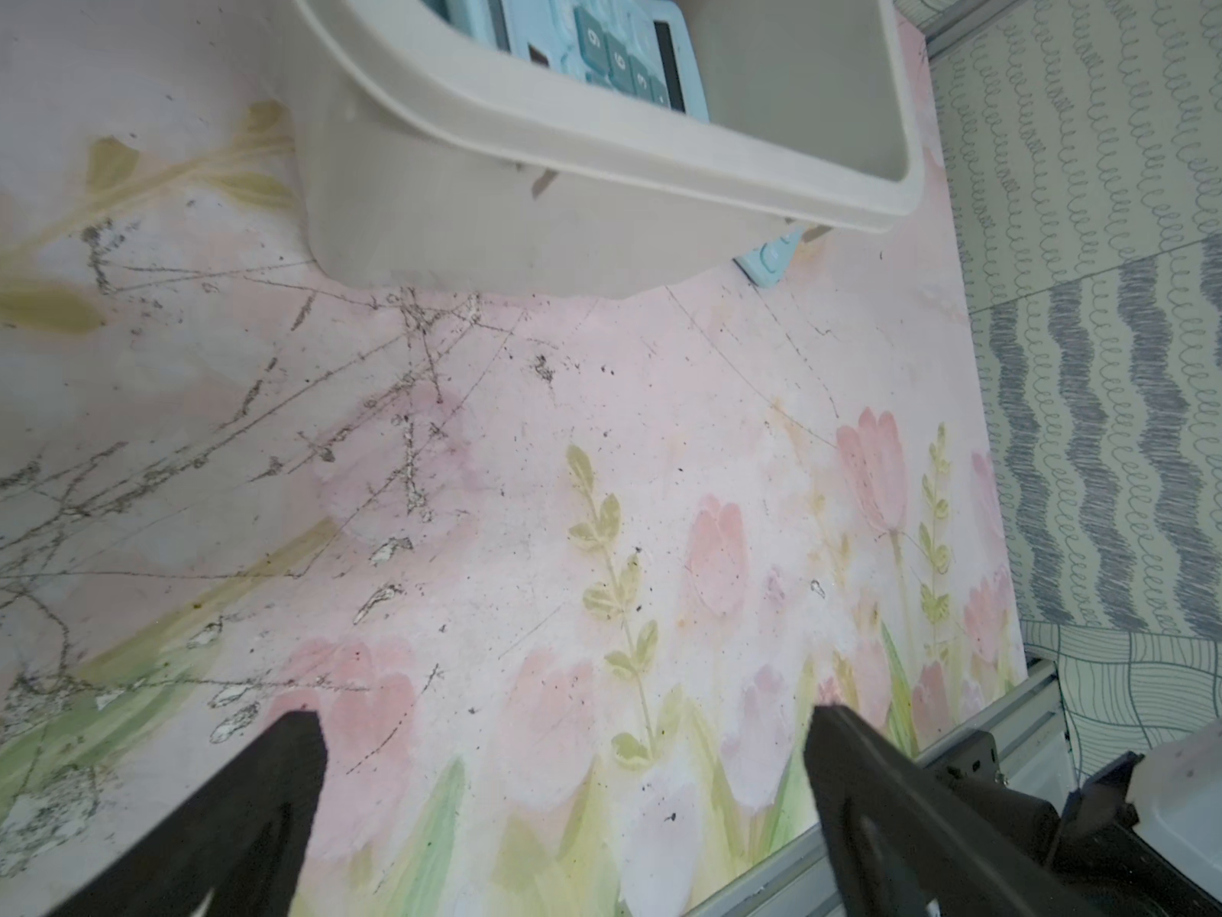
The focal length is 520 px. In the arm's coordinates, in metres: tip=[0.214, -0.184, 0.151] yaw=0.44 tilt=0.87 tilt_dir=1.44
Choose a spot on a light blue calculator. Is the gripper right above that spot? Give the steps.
Light blue calculator: at (612, 43)
Going straight down, the gripper lands at: (386, 653)
Offset right in the picture: about 0.041 m
Offset up in the picture: about 0.206 m
Picture right, in the arm's axes = (cos(yaw), sin(yaw)) = (cos(0.44), sin(0.44)) = (0.905, 0.426)
Picture up, in the arm's axes = (-sin(yaw), cos(yaw)) = (-0.426, 0.905)
Move = offset right * picture right + offset up * picture up = 0.041 * (0.905, 0.426) + 0.206 * (-0.426, 0.905) = (-0.051, 0.204) m
New position = tip + move = (0.214, -0.184) + (-0.051, 0.204) = (0.163, 0.020) m
Length of the move = sqrt((-0.051)^2 + 0.204^2) = 0.210 m
Lined up (within 0.02 m)? 0.210 >= 0.02, so no
